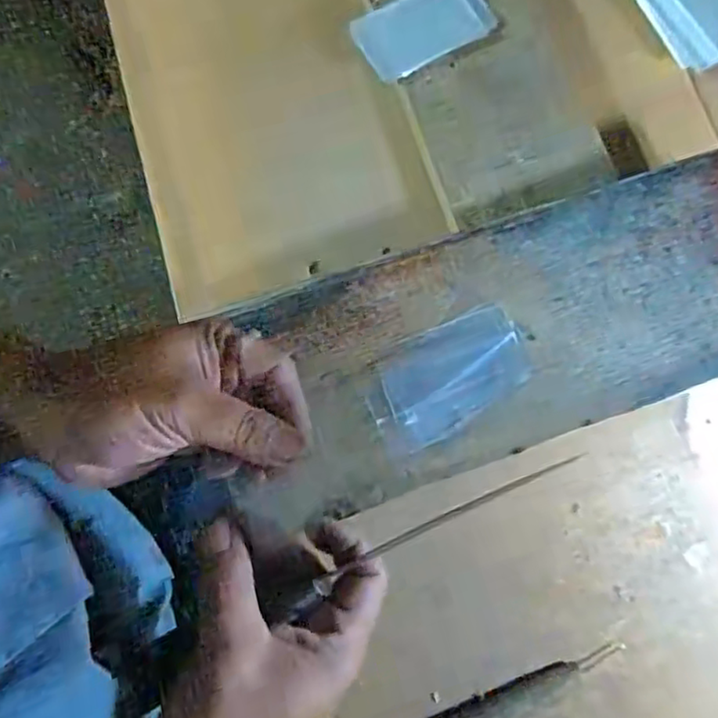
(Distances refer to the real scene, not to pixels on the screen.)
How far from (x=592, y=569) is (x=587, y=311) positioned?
20.7 cm

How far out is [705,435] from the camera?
0.54 m

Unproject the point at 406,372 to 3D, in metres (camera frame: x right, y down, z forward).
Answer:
(0.037, 0.009, 0.484)

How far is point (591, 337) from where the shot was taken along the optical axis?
49.1cm

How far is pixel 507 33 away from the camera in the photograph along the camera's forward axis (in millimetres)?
550

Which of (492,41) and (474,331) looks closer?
(474,331)

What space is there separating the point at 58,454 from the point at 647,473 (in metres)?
0.44

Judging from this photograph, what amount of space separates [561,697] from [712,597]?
150mm

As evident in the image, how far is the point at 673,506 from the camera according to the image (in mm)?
525

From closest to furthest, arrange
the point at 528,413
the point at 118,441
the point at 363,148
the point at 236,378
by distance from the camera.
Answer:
the point at 118,441 → the point at 236,378 → the point at 528,413 → the point at 363,148

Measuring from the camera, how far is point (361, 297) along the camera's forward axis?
0.49 metres

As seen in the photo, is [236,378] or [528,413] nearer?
[236,378]

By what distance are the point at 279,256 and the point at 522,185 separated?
22.1 centimetres

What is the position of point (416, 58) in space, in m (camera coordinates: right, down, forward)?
(0.051, -0.270, 0.537)

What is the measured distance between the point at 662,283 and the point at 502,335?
0.458ft

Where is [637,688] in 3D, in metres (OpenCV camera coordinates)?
(0.212, 0.248, 0.497)

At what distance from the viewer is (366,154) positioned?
21.37 inches

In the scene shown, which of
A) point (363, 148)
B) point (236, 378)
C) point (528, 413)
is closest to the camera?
point (236, 378)

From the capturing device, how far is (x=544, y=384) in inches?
19.13

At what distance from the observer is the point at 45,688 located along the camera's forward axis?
26.9 centimetres

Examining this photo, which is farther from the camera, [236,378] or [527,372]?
[527,372]

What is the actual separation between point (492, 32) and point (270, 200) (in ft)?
0.85

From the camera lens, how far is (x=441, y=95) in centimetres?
54.3
